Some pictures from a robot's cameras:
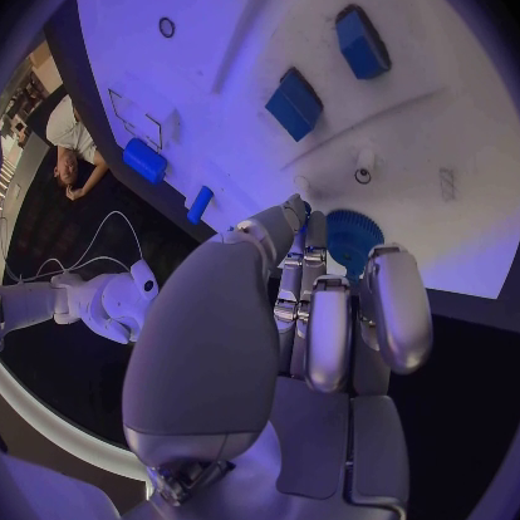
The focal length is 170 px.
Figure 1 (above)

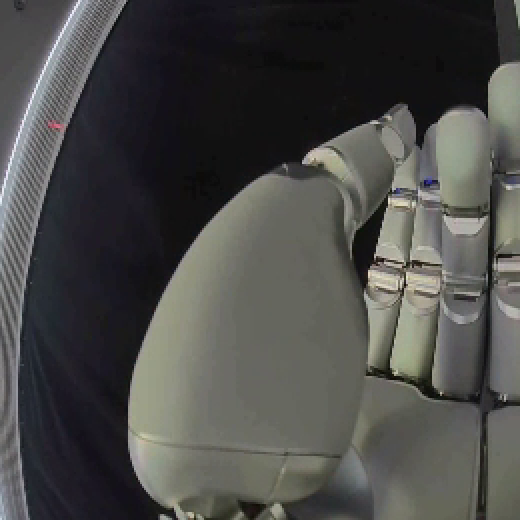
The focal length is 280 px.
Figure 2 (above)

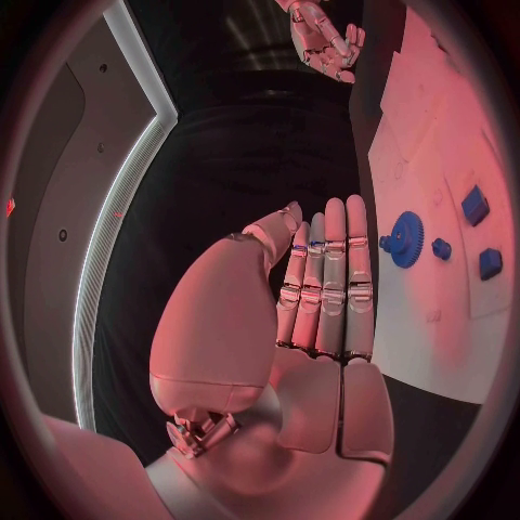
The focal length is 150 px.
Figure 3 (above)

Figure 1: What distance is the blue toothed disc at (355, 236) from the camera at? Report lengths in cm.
12.8
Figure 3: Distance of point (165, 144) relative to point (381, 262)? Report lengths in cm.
182.3
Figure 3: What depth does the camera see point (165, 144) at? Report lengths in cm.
115.8
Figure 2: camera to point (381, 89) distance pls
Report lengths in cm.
60.6
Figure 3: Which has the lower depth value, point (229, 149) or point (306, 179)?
point (306, 179)
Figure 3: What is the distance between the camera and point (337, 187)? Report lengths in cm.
70.1
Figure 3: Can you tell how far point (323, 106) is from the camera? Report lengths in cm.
87.7
